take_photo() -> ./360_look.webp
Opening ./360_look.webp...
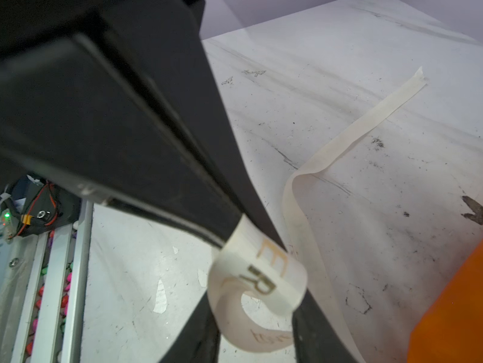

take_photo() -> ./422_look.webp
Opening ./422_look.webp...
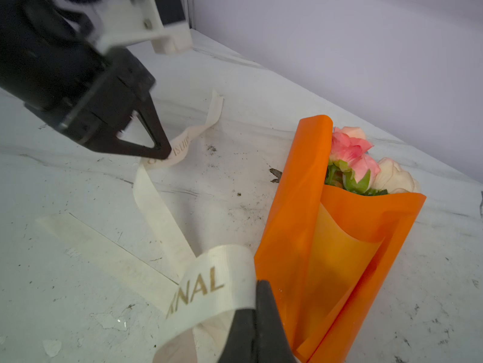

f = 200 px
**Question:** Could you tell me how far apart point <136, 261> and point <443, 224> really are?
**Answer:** Best guess: 45.2 cm.

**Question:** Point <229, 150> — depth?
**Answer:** It's roughly 36.1 cm from the lens.

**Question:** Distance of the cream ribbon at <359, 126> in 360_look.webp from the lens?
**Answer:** Estimated at 29.2 cm.

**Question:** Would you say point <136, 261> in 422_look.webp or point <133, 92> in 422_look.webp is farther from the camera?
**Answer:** point <136, 261> in 422_look.webp

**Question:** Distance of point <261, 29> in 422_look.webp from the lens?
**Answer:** The depth is 51.9 cm.

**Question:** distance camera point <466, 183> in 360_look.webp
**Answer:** That's 22.8 cm.

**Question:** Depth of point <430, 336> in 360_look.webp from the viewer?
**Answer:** I'd estimate 14.4 cm.

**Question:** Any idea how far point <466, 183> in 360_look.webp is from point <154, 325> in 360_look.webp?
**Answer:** About 38.0 cm, straight-line.

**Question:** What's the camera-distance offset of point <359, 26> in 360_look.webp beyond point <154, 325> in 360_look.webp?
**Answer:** Around 21.7 cm, I think.

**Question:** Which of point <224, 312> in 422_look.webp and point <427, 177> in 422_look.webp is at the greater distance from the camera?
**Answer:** That would be point <427, 177> in 422_look.webp.

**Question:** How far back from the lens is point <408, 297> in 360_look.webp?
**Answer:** 18.6 cm from the camera.

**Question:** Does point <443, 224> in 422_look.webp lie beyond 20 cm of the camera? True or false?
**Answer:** True

